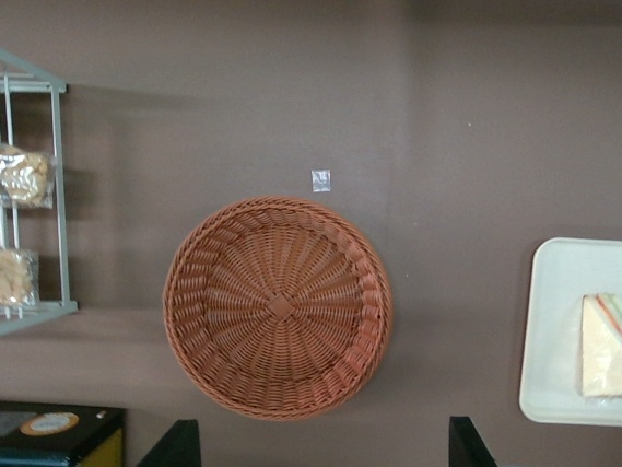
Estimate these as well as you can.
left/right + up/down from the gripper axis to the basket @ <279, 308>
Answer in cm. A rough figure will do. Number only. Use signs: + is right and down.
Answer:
(-9, 7)
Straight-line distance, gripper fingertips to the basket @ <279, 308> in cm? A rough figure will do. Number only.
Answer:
43
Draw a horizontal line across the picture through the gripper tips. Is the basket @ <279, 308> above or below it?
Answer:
above
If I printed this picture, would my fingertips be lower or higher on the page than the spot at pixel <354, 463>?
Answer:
higher
